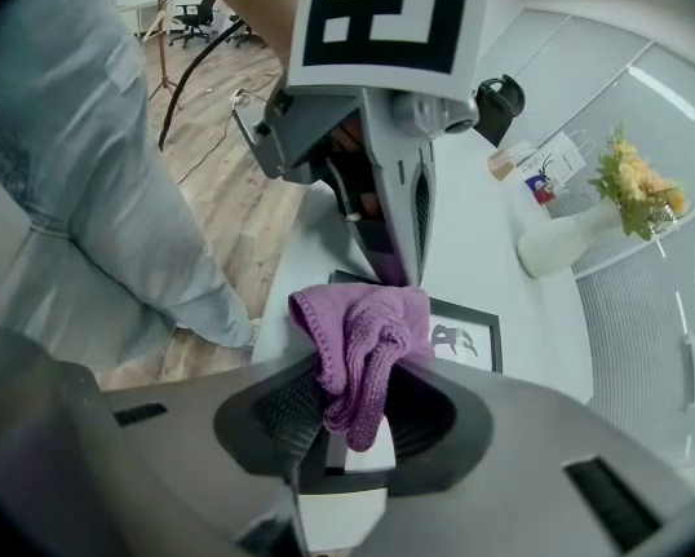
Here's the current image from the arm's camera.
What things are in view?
Cloth, picture frame, vase of flowers, table, grippers, office chair, person's jeans
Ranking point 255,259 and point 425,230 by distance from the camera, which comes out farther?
Point 255,259 is the more distant one.
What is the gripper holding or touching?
It is holding a purple cloth.
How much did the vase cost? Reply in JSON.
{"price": null, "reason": "can't tell from the photo"}
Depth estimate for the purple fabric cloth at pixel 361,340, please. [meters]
Approximately 0.088 m.
